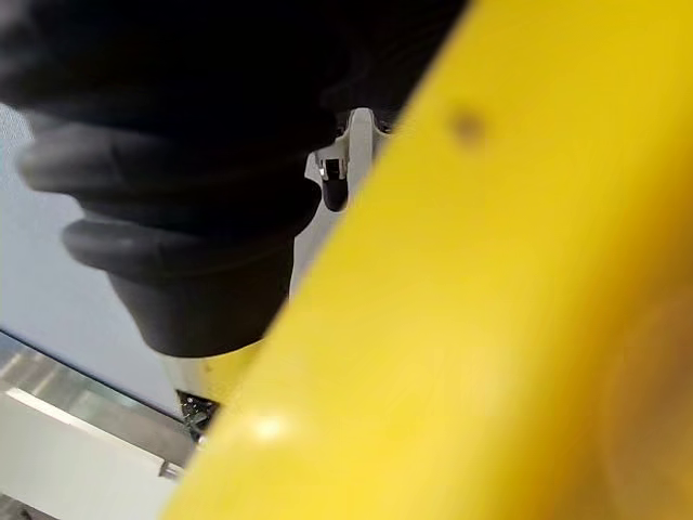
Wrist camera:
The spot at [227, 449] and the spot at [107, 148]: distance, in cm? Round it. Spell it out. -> Five centimetres.
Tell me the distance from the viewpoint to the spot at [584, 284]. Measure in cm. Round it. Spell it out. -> Five centimetres.
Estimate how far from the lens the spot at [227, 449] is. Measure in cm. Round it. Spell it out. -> Five centimetres.
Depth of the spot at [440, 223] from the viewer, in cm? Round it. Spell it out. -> Five centimetres.
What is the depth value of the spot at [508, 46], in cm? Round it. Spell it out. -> Five centimetres.
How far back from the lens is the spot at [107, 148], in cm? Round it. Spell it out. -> Four centimetres.
